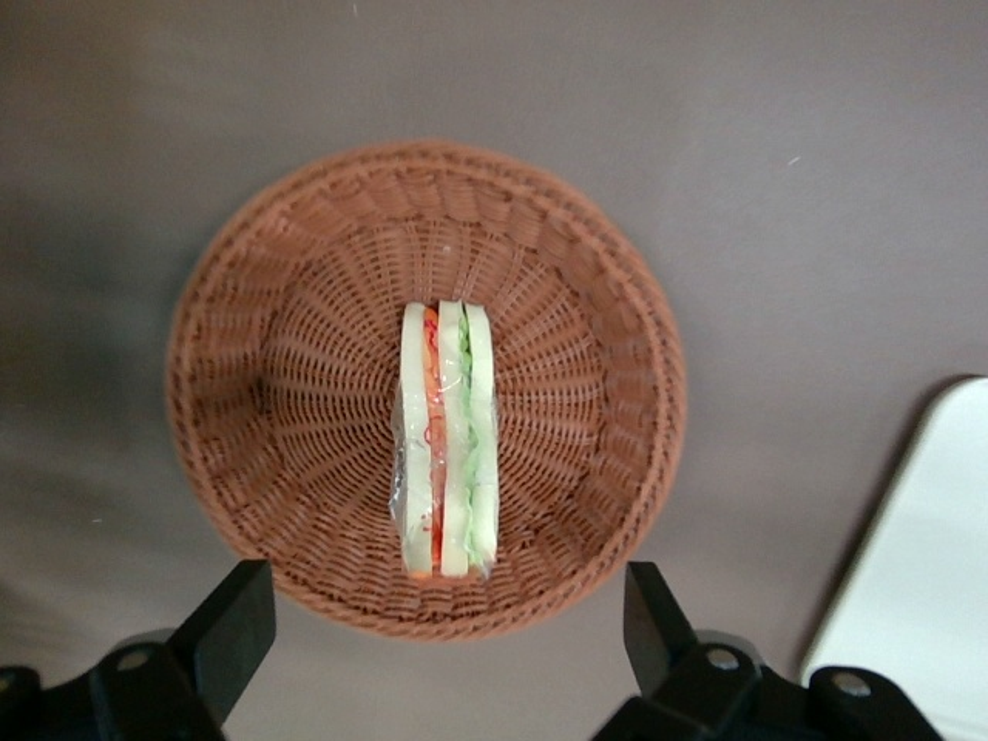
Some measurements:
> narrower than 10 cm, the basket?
no
